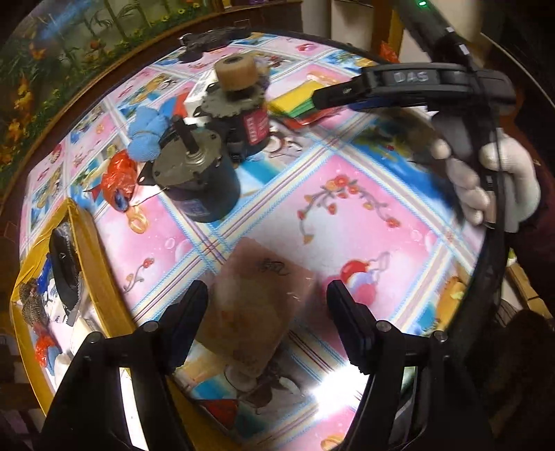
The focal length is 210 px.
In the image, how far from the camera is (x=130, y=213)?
191 mm

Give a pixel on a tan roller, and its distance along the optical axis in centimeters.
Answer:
(236, 73), 12.4 centimeters

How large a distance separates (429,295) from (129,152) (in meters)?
0.300

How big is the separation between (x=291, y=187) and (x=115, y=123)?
0.348 m

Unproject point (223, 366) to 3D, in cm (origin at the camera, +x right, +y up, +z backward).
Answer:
(-3.1, -9.8, -12.7)

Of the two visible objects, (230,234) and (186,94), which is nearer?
(230,234)

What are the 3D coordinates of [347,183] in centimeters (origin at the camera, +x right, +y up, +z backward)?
(6.9, 3.8, -17.2)

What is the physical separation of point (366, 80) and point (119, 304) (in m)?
0.246

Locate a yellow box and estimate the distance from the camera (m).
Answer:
(83, 243), 0.143 m

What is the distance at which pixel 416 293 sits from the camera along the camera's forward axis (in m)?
0.127

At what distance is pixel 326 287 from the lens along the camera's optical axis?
14.1 cm

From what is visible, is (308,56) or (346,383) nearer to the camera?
(346,383)

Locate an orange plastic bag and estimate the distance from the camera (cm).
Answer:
(120, 177), 17.2 cm

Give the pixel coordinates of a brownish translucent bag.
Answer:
(250, 312)

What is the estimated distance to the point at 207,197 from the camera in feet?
0.467

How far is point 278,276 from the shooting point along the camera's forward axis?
130mm

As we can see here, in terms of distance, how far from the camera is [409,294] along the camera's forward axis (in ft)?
0.421

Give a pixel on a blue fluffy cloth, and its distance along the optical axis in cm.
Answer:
[147,130], 16.5 cm

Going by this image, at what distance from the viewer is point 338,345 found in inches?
4.85

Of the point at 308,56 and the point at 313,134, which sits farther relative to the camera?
the point at 308,56

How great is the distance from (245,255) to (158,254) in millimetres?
85

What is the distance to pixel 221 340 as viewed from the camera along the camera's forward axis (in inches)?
4.67
